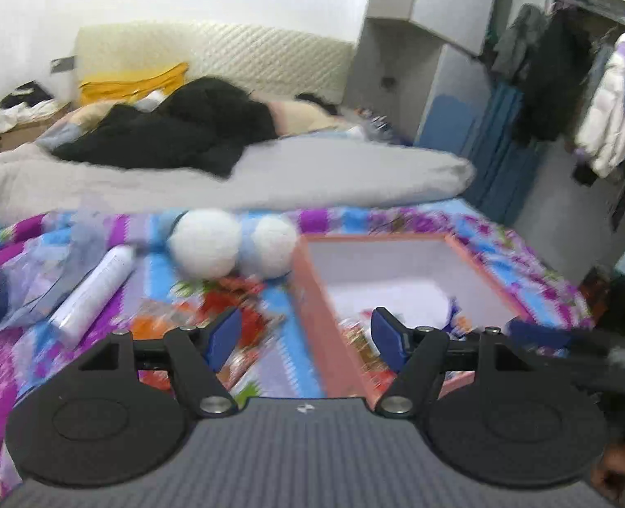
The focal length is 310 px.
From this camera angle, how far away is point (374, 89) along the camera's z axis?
2058 millimetres

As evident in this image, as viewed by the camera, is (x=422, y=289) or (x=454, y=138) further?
(x=454, y=138)

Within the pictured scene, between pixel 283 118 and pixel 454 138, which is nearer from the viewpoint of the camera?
pixel 283 118

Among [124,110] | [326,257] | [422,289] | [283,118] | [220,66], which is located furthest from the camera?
[220,66]

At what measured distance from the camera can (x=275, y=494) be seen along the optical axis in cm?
3.8

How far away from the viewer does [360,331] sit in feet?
1.563

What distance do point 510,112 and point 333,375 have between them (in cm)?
253.3

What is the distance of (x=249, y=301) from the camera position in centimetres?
48.6

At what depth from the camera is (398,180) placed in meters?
0.938

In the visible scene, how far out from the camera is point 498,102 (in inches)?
77.26

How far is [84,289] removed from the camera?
378mm

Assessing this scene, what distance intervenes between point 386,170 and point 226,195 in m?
0.551

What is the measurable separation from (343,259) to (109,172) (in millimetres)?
585

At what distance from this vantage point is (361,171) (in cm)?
92.0

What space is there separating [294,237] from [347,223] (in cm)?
22.2

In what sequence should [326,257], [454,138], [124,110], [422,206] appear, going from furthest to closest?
1. [454,138]
2. [422,206]
3. [124,110]
4. [326,257]

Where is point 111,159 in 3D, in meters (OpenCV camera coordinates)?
(-0.505, -0.232, 0.626)

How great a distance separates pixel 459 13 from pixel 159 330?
229.5 centimetres

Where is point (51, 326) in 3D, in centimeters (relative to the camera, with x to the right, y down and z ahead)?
(-39.1, 11.4, 32.9)

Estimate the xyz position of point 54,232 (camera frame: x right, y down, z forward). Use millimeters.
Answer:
(-508, -36, 446)

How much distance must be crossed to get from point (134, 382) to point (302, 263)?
0.421 metres

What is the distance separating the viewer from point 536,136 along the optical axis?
128.9 cm

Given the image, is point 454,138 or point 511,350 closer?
point 511,350
